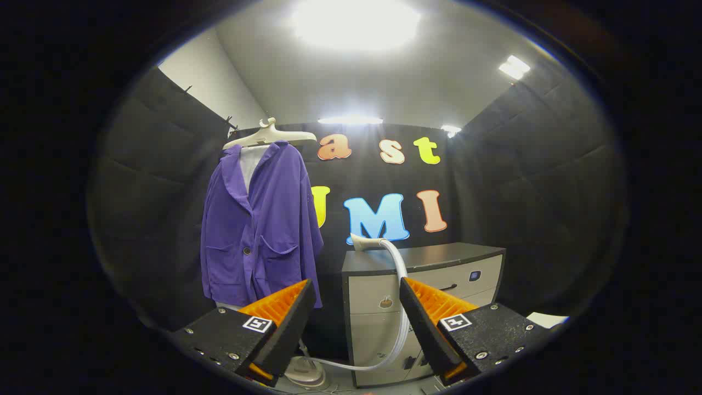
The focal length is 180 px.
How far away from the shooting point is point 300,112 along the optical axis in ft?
8.917

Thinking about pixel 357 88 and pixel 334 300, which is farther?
pixel 357 88

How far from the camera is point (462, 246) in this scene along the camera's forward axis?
65.8 centimetres

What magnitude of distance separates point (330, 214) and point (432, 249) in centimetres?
60.3

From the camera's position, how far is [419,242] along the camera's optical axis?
38.63 inches

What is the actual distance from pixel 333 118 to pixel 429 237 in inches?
116.41

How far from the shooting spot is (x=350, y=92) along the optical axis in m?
2.268

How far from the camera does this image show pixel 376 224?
1.011 metres

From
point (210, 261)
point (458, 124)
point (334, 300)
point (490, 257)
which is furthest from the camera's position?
point (458, 124)

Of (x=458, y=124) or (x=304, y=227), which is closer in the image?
(x=304, y=227)

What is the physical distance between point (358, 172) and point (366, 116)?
2.351 meters

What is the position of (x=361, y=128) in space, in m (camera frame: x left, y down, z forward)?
(-0.035, -0.678, 1.277)

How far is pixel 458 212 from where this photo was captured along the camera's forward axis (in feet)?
3.355

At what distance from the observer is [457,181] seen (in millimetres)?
1094

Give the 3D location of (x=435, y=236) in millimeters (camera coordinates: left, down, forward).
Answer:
(-469, 219, 997)

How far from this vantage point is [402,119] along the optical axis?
9.443ft

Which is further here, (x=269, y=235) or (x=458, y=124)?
(x=458, y=124)

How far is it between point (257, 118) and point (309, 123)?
1.952 meters

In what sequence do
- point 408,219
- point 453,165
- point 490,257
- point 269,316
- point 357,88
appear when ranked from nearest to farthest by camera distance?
point 269,316, point 490,257, point 408,219, point 453,165, point 357,88

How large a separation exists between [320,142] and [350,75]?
1720mm

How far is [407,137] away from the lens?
1252 millimetres

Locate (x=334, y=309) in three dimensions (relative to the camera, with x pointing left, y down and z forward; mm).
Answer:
(121, 631, 790)

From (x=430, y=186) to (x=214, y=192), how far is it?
1.154m
